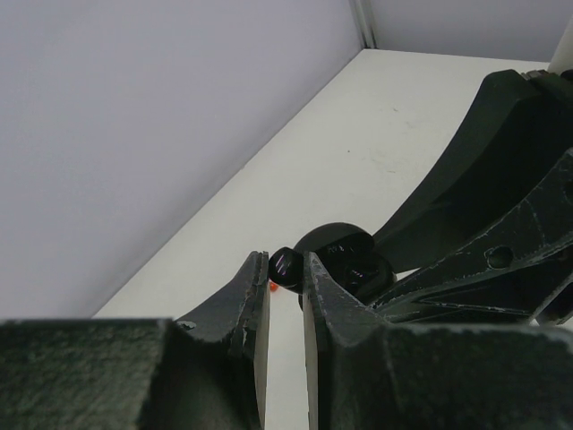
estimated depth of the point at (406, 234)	17 cm
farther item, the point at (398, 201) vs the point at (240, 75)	The point at (240, 75)
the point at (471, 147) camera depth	14 cm
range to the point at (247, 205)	64 cm
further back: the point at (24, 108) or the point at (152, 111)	The point at (152, 111)
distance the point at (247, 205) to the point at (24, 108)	35 cm
